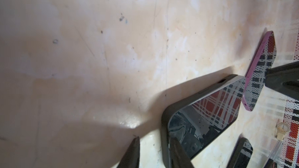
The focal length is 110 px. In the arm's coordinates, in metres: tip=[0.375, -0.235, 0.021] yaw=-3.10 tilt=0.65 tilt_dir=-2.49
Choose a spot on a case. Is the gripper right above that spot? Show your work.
Case: pixel (164, 129)
Going straight down, the gripper lands at: (147, 138)
Error right in the picture ≈ 0.014 m
Error up in the picture ≈ 0.007 m
Picture right, in the arm's axes = (cos(yaw), sin(yaw)) = (cos(-3.10), sin(-3.10)) = (-0.999, -0.042)
Picture up, in the arm's axes = (-sin(yaw), cos(yaw)) = (0.042, -0.999)
Move = error right · picture right + error up · picture up = 0.014 · (-0.999, -0.042) + 0.007 · (0.042, -0.999) = (-0.014, -0.008) m
Target = tip + move = (0.375, -0.235) + (-0.014, -0.008) = (0.361, -0.243) m
Distance to move = √((-0.014)² + (-0.008)²) = 0.016 m
Lined up (within 0.02 m)? 0.016 < 0.02, so yes
